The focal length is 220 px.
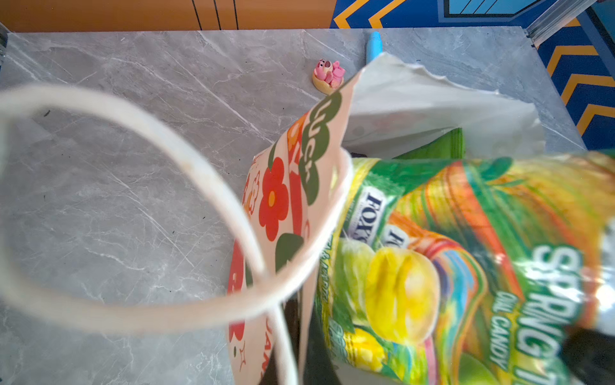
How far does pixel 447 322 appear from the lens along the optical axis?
0.087 metres

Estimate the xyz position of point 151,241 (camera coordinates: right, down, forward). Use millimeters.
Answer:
(-218, 73, 315)

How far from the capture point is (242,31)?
0.435 metres

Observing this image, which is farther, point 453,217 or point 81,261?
point 81,261

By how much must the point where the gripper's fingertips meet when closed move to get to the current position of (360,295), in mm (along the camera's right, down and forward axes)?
(31, -1, 14)

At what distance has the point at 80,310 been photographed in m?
0.283

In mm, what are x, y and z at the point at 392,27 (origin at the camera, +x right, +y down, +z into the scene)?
(219, -360, 516)

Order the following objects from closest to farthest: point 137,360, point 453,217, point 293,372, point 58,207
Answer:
1. point 293,372
2. point 453,217
3. point 137,360
4. point 58,207

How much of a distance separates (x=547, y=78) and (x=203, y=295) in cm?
86.5

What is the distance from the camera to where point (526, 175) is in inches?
3.03

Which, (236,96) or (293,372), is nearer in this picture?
(293,372)

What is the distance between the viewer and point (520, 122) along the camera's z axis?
0.153 metres

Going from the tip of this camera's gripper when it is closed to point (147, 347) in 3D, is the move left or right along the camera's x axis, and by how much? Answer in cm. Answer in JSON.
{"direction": "left", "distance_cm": 20.0}

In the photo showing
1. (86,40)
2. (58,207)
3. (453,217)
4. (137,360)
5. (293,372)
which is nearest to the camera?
(293,372)

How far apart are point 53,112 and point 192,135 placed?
214mm

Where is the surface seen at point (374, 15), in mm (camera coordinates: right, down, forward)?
(165, -363, 484)

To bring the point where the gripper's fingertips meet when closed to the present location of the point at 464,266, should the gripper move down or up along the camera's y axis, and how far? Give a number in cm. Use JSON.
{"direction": "up", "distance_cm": 2.4}

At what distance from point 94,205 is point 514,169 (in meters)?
0.452

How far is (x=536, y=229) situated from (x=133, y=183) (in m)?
0.425

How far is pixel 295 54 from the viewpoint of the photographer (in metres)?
0.438

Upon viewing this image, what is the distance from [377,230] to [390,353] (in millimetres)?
58

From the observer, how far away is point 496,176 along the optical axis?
0.263 feet

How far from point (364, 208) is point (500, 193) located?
1.87 inches

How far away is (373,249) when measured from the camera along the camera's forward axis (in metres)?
0.099

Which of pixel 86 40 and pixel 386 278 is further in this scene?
pixel 86 40

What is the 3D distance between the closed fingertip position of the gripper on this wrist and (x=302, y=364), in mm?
31

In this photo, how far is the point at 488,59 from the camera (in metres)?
0.514
